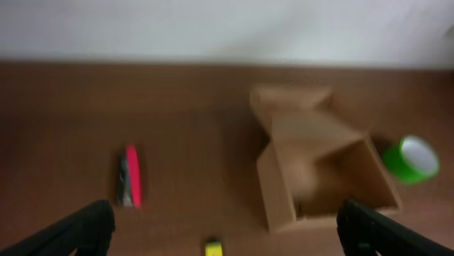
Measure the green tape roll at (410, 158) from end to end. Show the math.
Actual size ≈ 10.7 cm
Endpoints: (393, 174), (431, 148)
Size in the image = sqrt((431 - 393)^2 + (174 - 148)^2) = 46 px
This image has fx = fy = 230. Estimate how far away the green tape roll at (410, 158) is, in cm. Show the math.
Depth = focal length * actual size / size in the image = 230 * 10.7 / 46 = 53.5 cm
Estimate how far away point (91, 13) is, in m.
0.46
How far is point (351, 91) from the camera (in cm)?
64.7
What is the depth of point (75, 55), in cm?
52.7
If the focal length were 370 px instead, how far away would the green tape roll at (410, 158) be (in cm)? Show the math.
Depth = focal length * actual size / size in the image = 370 * 10.7 / 46 = 86.1 cm
